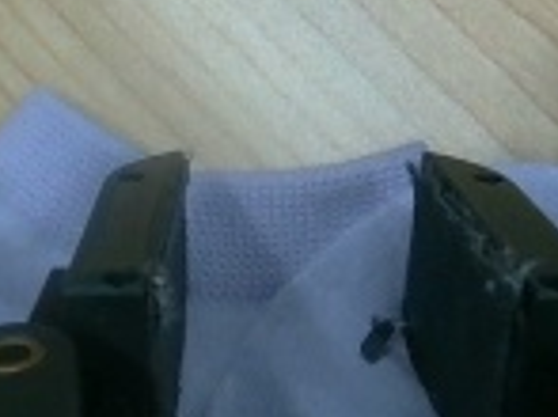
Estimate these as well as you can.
- depth to the point at (x=32, y=28): 12.8 cm
- the point at (x=362, y=388) camera range: 9.4 cm
- closest to lens, the point at (x=411, y=301) or the point at (x=533, y=123): the point at (x=411, y=301)
